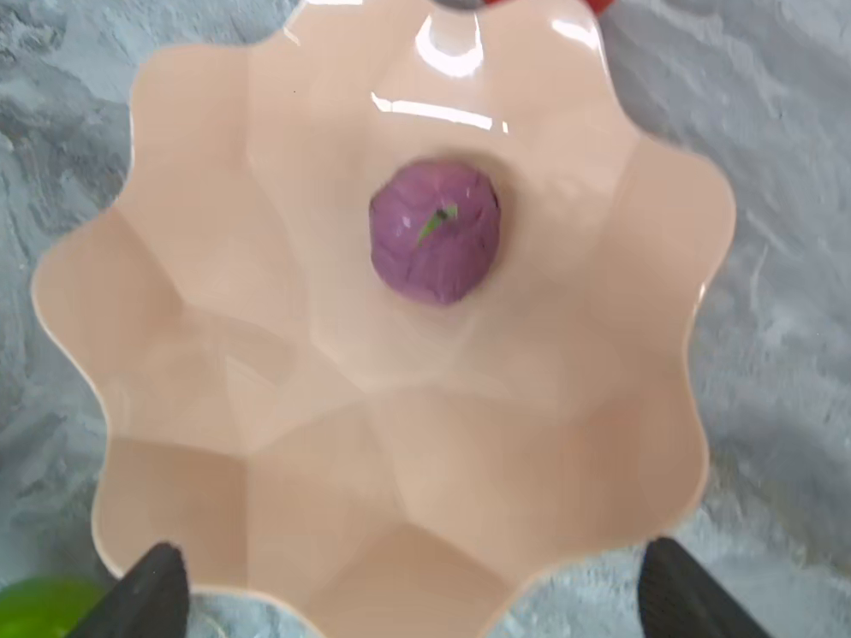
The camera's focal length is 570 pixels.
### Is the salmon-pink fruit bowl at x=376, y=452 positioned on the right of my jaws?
no

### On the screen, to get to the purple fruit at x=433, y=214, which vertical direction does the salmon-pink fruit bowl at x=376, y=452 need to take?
up

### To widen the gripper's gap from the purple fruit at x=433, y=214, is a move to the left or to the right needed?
left

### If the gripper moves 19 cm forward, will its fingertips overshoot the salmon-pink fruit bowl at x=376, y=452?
yes

